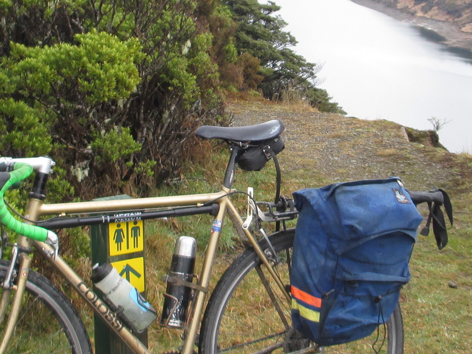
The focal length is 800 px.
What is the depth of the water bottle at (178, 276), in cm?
278.1
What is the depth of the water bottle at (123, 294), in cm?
261.1
